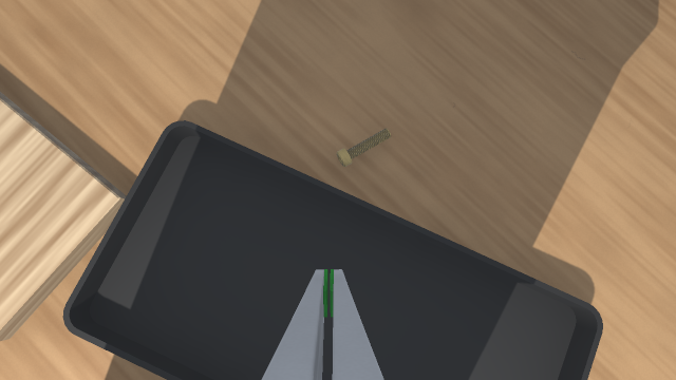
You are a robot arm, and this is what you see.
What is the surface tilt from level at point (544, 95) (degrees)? 0
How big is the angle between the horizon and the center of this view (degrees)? 80
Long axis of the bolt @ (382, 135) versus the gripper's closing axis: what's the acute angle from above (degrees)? 30
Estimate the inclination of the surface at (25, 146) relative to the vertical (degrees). 90
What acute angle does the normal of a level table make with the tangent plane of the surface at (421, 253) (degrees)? 90
